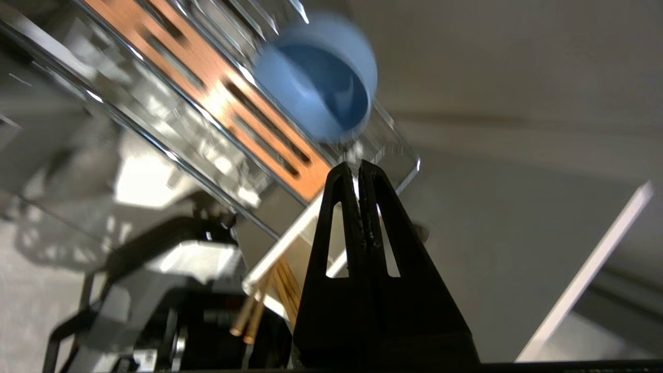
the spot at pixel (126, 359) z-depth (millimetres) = 625
